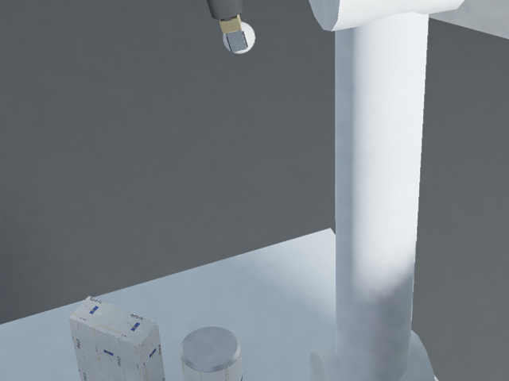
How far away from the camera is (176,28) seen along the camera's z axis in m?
3.78

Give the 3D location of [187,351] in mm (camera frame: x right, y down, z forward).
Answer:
(-81, 194, 1309)

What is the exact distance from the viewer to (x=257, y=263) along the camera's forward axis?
158.7 centimetres

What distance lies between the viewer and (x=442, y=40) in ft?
12.01

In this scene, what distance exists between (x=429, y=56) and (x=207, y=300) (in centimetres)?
222.8

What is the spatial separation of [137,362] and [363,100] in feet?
1.59

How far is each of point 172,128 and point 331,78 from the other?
21.88 inches

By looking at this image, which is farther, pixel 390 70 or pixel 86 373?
pixel 86 373

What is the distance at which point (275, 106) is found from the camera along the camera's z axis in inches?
133.20

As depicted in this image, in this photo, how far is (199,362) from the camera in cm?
129.4

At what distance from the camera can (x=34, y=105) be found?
3.43 meters

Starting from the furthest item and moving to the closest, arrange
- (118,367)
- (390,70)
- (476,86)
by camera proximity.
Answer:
(476,86) → (118,367) → (390,70)

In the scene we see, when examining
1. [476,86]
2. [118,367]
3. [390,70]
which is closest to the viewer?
[390,70]

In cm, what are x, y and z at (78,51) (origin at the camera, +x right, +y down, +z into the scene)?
(-59.5, -46.8, 367.6)

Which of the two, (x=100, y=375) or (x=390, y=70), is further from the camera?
(x=100, y=375)

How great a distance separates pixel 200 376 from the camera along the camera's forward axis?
1.30 meters

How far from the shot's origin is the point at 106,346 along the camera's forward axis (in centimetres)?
125.8

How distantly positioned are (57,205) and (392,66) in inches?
88.71

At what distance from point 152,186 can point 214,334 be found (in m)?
1.79

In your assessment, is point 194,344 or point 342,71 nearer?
point 342,71

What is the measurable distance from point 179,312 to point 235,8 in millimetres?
431

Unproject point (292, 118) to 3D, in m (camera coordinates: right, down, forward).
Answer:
(0.116, -0.220, 3.330)

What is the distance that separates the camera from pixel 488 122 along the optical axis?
3281 millimetres
